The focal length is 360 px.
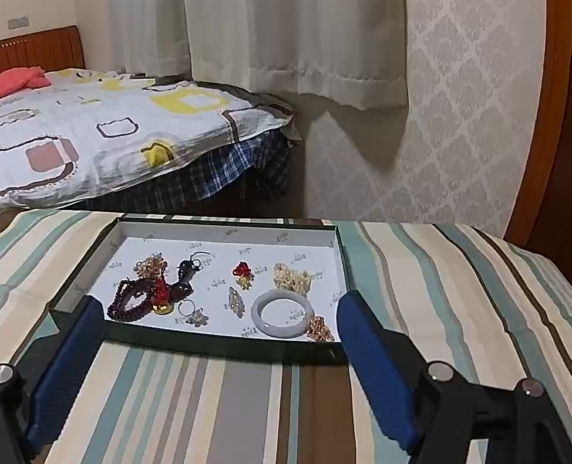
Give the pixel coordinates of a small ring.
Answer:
(187, 308)

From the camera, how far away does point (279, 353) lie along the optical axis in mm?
336

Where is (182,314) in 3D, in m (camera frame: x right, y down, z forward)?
(-0.115, 0.095, 0.390)

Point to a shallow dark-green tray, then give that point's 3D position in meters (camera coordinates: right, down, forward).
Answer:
(218, 342), at (-0.061, 0.107, 0.329)

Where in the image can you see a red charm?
(243,270)

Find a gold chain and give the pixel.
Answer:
[292, 275]

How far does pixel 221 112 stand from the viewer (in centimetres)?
100.4

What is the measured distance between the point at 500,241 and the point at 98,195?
2.779 ft

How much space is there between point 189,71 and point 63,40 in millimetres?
1635

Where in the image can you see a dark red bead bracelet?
(127, 304)

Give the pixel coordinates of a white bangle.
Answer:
(283, 332)

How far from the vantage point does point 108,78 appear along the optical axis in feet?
5.079

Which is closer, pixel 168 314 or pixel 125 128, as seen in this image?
pixel 168 314

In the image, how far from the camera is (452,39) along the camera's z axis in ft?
2.238

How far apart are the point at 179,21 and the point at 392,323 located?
1334 mm

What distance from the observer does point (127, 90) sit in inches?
50.32

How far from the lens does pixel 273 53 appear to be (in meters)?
0.936

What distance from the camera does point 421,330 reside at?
38.7cm

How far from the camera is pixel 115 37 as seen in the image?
1.485 metres

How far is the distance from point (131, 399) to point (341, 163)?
905mm

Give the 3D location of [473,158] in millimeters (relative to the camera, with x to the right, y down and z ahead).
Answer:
(463, -165, 774)

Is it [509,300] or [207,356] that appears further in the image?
[509,300]

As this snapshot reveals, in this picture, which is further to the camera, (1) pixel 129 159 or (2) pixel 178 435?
(1) pixel 129 159
